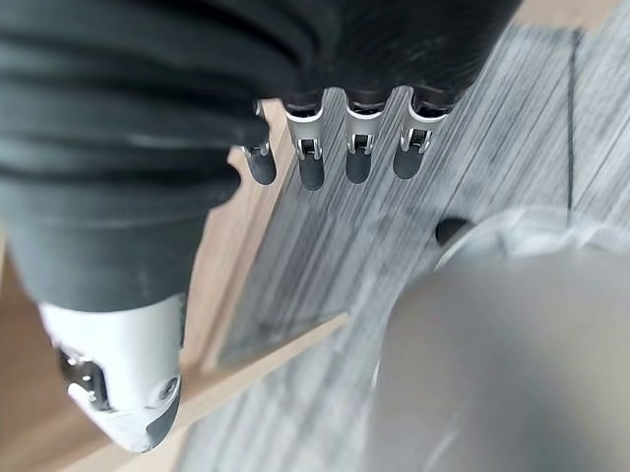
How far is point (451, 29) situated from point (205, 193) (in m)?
0.061

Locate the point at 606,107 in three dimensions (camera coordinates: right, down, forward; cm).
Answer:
(46.9, -22.1, 46.6)

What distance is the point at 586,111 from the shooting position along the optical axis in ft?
1.564

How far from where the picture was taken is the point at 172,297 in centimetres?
6.8

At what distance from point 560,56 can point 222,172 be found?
0.668 meters

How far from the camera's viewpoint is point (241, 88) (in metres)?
0.060

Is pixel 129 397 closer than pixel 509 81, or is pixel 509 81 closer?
pixel 129 397

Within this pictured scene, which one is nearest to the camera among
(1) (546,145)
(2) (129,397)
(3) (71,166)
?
(3) (71,166)

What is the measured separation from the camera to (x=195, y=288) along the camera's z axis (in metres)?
0.739

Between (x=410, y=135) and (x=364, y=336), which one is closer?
(x=410, y=135)

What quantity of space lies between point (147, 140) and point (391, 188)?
59.5 centimetres

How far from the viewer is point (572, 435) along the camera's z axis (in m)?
0.139

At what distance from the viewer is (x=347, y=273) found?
64.3 cm

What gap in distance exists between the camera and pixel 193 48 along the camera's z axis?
50 mm

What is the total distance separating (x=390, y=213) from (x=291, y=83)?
0.564 meters

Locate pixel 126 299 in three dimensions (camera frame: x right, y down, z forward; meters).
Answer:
(-0.033, 0.009, 0.060)

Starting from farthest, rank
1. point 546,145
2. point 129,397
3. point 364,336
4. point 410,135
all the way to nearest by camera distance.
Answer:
point 364,336
point 546,145
point 410,135
point 129,397

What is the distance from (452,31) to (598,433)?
0.177 m

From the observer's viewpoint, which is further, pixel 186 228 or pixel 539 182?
pixel 539 182

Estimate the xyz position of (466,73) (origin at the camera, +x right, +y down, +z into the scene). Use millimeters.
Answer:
(46, -49, 86)

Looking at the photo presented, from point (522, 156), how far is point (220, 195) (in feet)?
1.997

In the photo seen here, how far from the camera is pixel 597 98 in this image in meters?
0.470

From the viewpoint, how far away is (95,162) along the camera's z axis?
0.049 meters
